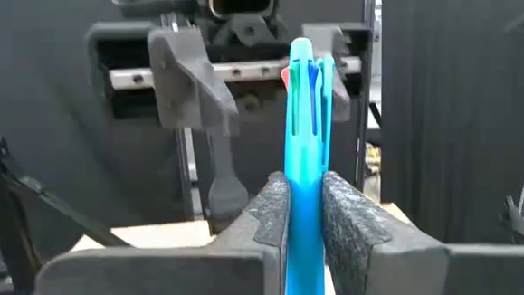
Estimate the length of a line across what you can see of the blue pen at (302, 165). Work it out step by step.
Physical size ≈ 1.5 cm
Endpoints: (284, 165), (328, 167)
Apparent size = √((328 − 284)² + (167 − 165)²) = 44 px
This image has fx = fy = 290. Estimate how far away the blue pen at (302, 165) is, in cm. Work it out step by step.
Depth = focal length × physical size ÷ apparent size = 290 × 1.5 ÷ 44 = 9.9 cm
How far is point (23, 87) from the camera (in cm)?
117.8
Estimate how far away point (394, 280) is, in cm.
5.1
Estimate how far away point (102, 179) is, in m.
1.313
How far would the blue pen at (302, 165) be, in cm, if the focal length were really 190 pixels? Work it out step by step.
Depth = focal length × physical size ÷ apparent size = 190 × 1.5 ÷ 44 = 6.5 cm
